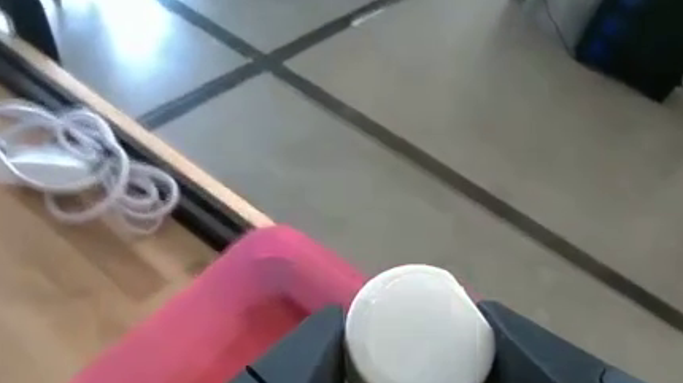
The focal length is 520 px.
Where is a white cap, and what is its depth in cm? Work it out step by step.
Position in the image: (418, 331)
Opposite edges: (361, 377), (472, 303)
Apparent size = √((472 − 361)² + (377 − 303)²) = 133 px
Real size ≈ 2.4 cm
Distance = focal length × real size / apparent size = 520 × 2.4 / 133 = 9.4 cm
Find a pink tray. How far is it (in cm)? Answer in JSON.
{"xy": [277, 277], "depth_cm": 27.7}
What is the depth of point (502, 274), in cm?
149.2
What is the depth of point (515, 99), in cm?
207.5
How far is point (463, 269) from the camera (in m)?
1.475
